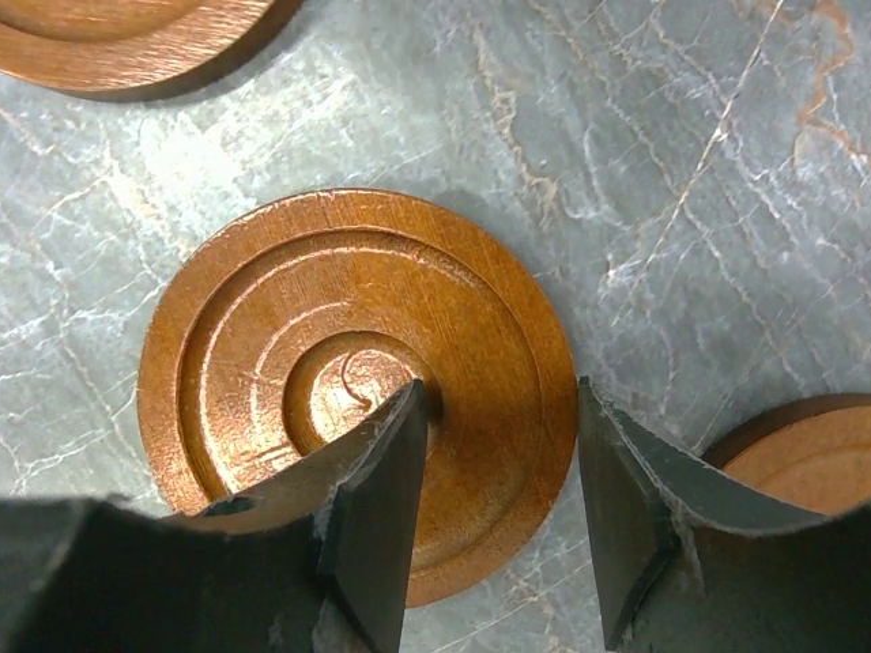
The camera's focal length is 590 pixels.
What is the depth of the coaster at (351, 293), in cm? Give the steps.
Physical span ≈ 10.9 cm
Opposite edges: (162, 298), (568, 465)
Apparent span = √((568 - 162)² + (465 - 298)²) = 439 px
Depth = focal length × physical span / apparent span = 590 × 10.9 / 439 = 14.6 cm
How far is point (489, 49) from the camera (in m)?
0.14
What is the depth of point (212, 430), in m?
0.15
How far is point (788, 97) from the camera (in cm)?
14.8
